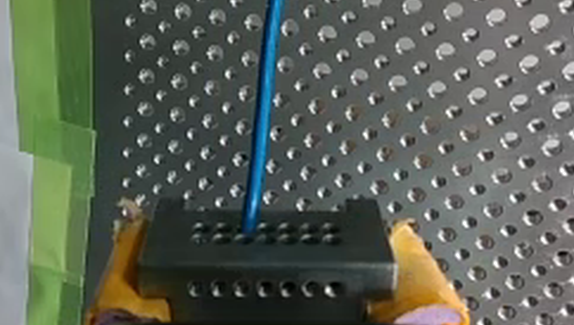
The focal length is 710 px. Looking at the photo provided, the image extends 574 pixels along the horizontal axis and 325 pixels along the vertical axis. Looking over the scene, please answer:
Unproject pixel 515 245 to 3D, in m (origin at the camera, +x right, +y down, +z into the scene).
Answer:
(0.123, 0.045, 0.393)

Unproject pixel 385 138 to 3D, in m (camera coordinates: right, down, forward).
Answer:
(0.053, -0.013, 0.386)

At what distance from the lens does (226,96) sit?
1.303 ft

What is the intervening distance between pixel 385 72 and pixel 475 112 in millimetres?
50

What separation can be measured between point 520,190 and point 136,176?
0.219m

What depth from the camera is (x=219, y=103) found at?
40.0 cm

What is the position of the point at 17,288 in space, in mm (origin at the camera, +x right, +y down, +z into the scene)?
(-187, 87, 490)

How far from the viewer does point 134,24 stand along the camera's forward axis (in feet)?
1.289

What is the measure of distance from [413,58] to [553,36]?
6.6 centimetres

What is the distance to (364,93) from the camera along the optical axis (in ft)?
1.244

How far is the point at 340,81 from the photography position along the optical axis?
37.9 cm

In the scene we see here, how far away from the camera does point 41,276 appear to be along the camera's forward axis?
0.477 m

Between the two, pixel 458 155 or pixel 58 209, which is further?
pixel 58 209

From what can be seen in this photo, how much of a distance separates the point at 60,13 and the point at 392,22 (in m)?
0.186

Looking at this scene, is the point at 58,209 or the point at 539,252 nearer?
the point at 539,252

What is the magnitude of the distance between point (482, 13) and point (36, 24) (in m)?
0.246

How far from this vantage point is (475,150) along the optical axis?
37.7cm

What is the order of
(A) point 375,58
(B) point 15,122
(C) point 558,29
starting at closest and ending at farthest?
(C) point 558,29 → (A) point 375,58 → (B) point 15,122

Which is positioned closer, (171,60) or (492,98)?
(492,98)

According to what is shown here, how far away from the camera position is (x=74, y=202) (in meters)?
0.448

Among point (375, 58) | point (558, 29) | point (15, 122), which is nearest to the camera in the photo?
point (558, 29)

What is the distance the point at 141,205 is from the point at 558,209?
0.238 metres

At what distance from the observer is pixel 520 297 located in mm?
404
